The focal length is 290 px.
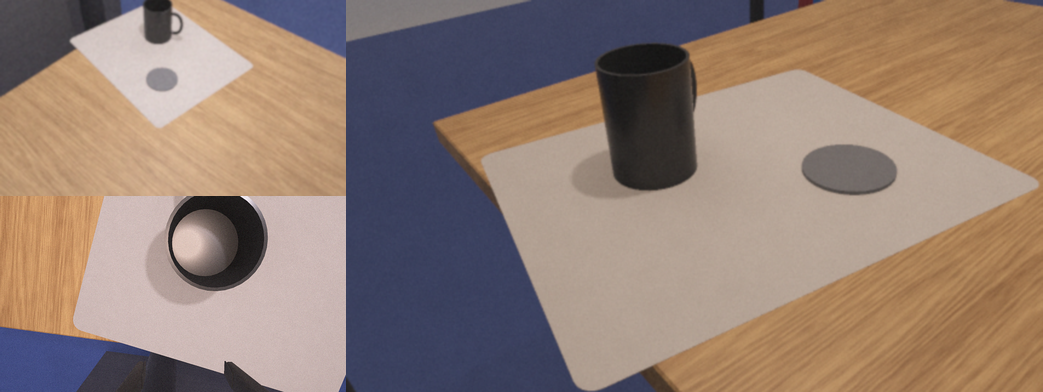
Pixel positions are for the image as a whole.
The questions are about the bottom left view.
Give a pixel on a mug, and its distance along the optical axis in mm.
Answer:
(216, 241), 342 mm

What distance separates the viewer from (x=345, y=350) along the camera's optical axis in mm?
362

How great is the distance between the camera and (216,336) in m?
0.364

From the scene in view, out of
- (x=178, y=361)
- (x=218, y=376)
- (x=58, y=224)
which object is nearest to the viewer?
(x=58, y=224)

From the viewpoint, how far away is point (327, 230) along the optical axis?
13.42 inches

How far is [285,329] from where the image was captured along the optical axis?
360 mm

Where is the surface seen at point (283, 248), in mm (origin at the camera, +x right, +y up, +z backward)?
(133, 54, -345)

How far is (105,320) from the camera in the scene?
1.198ft

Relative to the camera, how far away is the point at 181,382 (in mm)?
1068

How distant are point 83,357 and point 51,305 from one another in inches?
39.17

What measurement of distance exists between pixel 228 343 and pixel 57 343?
3.602 feet

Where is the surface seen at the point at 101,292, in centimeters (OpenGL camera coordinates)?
(-8.9, 0.2, -36.0)

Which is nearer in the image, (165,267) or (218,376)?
(165,267)

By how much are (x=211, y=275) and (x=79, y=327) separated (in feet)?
0.584

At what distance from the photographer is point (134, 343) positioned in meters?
0.369

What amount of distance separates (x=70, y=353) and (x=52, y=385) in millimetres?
176

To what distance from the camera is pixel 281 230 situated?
34.2cm

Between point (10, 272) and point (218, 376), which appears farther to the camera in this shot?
point (218, 376)
